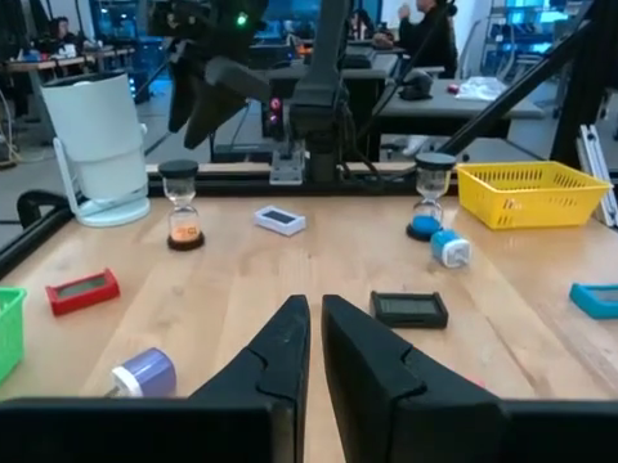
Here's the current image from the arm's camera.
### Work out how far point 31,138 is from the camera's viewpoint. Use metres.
3.811

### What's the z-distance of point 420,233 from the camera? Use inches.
20.4

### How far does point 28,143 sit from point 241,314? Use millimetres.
4368

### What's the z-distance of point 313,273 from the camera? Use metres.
0.446

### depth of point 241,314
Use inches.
15.0

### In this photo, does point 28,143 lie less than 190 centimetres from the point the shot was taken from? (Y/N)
N

